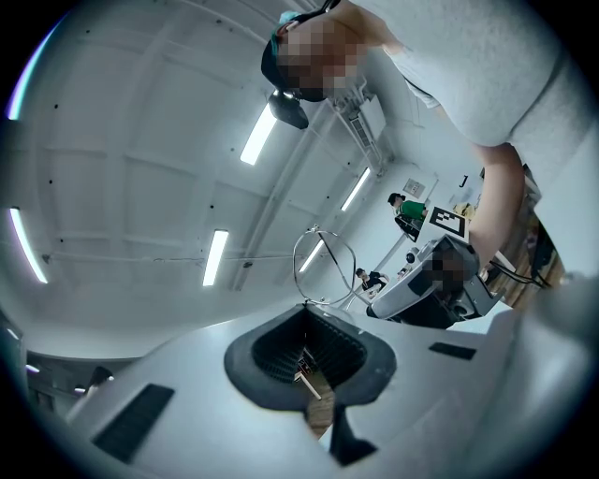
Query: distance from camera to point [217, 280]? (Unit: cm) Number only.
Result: 306.9
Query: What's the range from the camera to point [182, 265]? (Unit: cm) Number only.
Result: 238.3
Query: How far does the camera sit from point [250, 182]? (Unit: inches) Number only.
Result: 95.7
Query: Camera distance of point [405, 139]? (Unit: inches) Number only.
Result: 118.7
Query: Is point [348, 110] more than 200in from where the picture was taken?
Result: no
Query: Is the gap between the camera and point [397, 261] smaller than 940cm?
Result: yes
